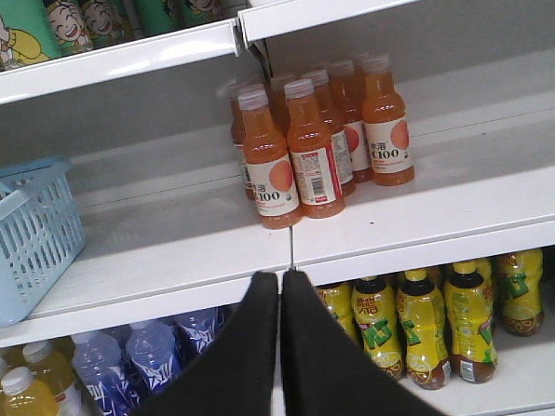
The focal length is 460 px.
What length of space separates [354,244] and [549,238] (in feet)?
0.737

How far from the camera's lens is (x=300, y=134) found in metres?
0.634

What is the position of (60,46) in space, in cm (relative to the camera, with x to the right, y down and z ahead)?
(-26.5, -19.9, 56.1)

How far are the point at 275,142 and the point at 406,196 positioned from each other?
20.9 centimetres

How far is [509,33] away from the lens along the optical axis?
0.777 metres

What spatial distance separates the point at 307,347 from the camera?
8.2cm

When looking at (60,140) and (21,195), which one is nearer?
(21,195)

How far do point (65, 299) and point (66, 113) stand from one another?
386 mm

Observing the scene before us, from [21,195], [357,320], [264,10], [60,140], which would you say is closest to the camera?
[264,10]

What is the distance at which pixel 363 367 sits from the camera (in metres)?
0.076

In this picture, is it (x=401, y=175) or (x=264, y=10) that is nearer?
(x=264, y=10)

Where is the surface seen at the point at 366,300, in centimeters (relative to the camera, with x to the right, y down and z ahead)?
(13.4, 13.9, 70.2)

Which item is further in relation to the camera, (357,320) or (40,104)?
(40,104)

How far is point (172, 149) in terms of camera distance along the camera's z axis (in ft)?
2.866

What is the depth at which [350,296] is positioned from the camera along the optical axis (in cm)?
73.5

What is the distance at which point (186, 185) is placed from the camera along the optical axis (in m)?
0.895

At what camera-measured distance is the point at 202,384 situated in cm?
7.0

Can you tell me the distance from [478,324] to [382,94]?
35.9 centimetres

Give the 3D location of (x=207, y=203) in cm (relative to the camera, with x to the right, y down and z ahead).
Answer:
(-12.7, -0.8, 83.3)

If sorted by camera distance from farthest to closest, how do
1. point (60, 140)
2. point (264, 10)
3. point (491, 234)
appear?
point (60, 140) → point (491, 234) → point (264, 10)

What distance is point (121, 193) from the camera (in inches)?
35.63

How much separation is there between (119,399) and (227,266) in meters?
0.321

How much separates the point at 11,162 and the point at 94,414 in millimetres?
494
